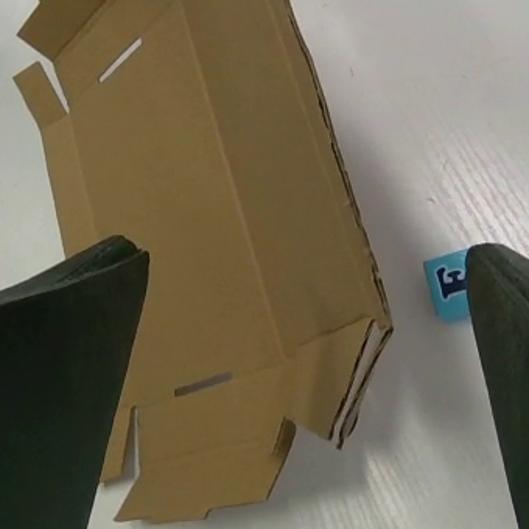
If the robot picked up the cardboard located at column 190, row 147, would it need to carry it left or right to reach the small blue cube located at column 444, row 271?
Right.
Which way does the cardboard located at column 190, row 147 have to go in the picture to reach the small blue cube located at column 444, row 271? Up or down?
Down.
